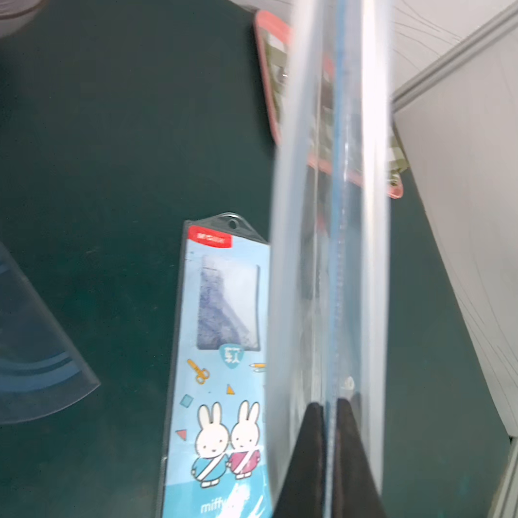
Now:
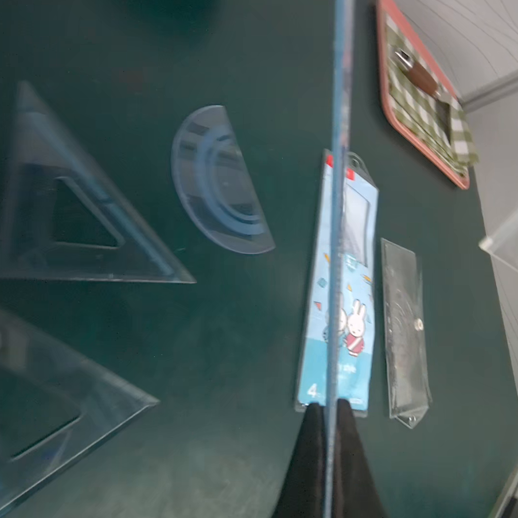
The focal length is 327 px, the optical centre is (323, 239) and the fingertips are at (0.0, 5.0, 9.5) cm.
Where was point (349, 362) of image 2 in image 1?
[237, 490]
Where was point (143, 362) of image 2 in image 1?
out of view
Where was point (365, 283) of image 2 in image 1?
[257, 372]
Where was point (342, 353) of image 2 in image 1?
[225, 483]
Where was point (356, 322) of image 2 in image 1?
[245, 432]
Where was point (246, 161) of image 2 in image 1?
[37, 286]
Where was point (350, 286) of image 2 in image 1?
[232, 388]
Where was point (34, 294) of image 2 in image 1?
out of view
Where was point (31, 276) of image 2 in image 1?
out of view
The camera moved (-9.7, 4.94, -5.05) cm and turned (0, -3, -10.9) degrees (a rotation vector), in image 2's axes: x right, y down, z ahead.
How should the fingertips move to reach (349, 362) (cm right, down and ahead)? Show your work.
Same point in image 1: (237, 490)
Lens distortion: small
Corrected for the turn = (237, 490) rotated by (0, 3, 10.9) degrees = (210, 467)
Disparity in x = 210 - 349 = -139 px
Pixels from centre = 210 - 323 = -113 px
Depth = (focal length × move right - pixels from centre × move ahead) / disparity = (327 × (-9.7) - (-113) × (-5.05)) / (-139) = (-3171.9 - 570.65) / (-139) = -3742.55 / (-139) = 26.9 cm
Right of the camera ≈ 2.1 cm
Down from the camera ≈ 9.4 cm
Offset = (right, down, depth) - fingertips = (2.1, 9.4, 26.9) - (0.0, 5.0, 9.5) = (2.1, 4.4, 17.4) cm
Would the fingertips close on that exact spot? no
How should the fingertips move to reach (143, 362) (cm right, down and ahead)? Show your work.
Same point in image 1: out of view, so can't triangulate
Estimated depth ≈ 17.0 cm
Right of the camera ≈ -9.4 cm
Down from the camera ≈ 6.0 cm
Offset = (right, down, depth) - fingertips = (-9.4, 6.0, 17.0) - (0.0, 5.0, 9.5) = (-9.4, 1.0, 7.5) cm
Would the fingertips close on that exact spot? no
